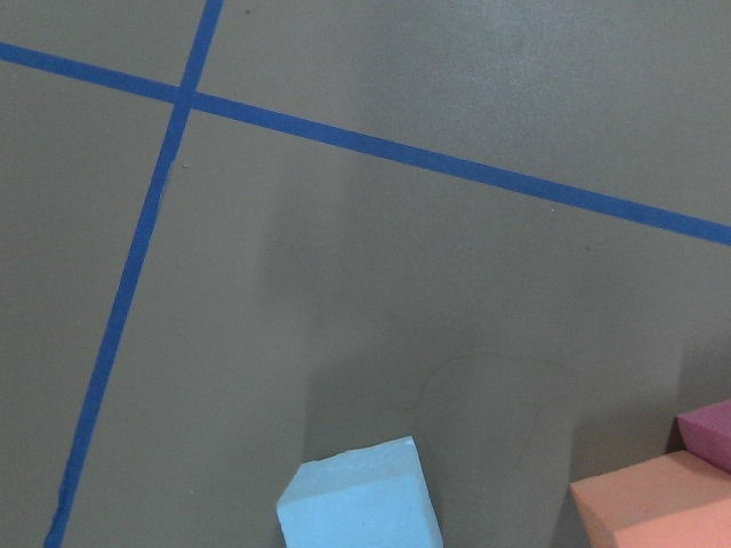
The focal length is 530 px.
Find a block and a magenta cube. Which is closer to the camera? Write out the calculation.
Block: at (361, 497), depth ≈ 22.2 cm
Magenta cube: at (706, 425), depth ≈ 24.9 cm
Comparison: 22.2 < 24.9
Closer: block
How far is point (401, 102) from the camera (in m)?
0.291
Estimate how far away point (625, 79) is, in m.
0.284
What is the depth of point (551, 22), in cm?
28.8
